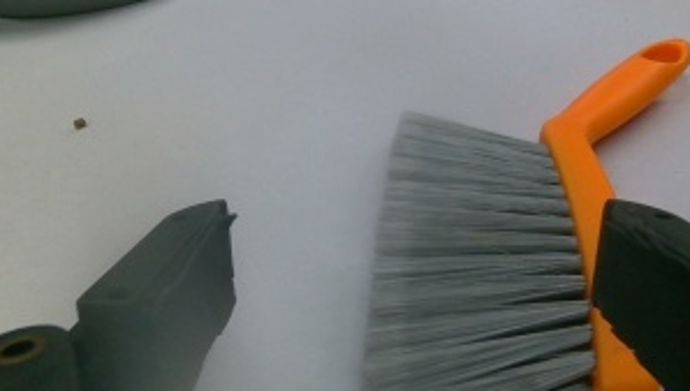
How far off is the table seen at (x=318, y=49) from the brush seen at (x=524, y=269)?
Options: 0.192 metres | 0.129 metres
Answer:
0.192 metres
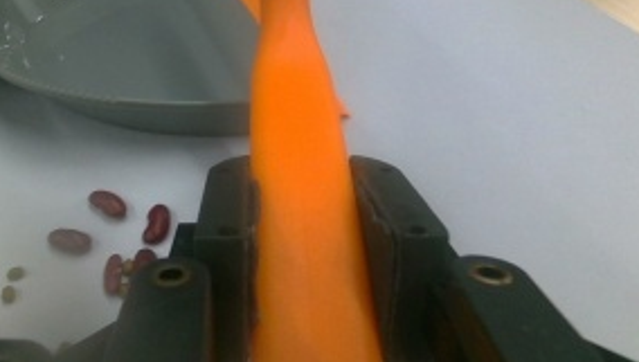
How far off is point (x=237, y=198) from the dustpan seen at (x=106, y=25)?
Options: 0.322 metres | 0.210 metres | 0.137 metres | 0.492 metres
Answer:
0.210 metres
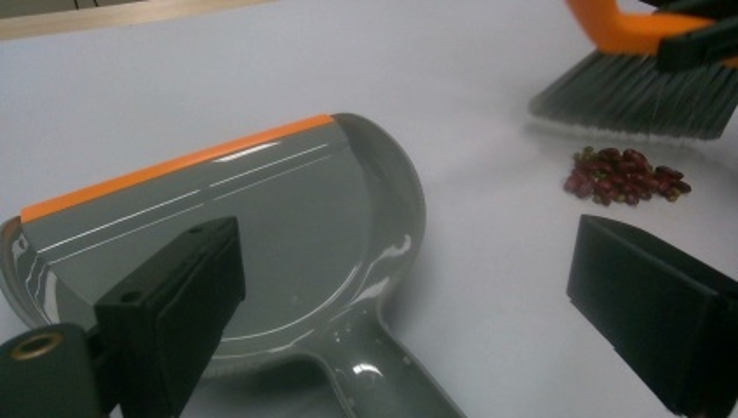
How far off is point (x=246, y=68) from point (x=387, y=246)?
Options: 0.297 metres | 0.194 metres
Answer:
0.194 metres
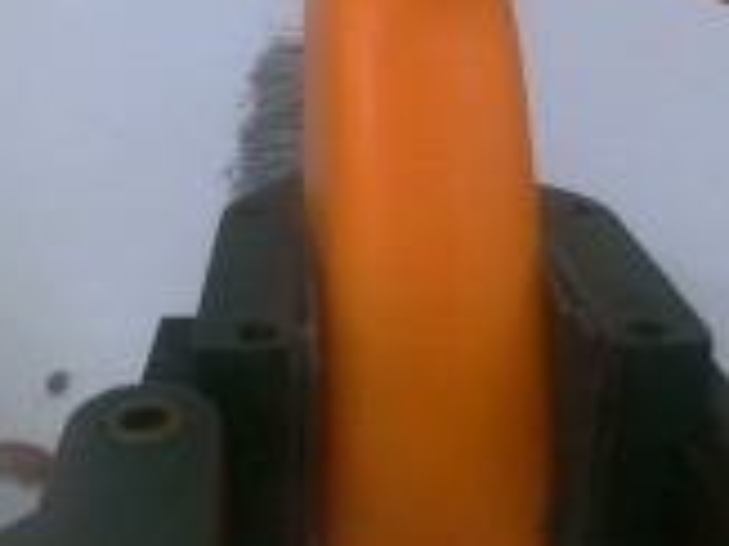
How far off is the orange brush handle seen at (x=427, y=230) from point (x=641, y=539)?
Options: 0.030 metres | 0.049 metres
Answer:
0.030 metres
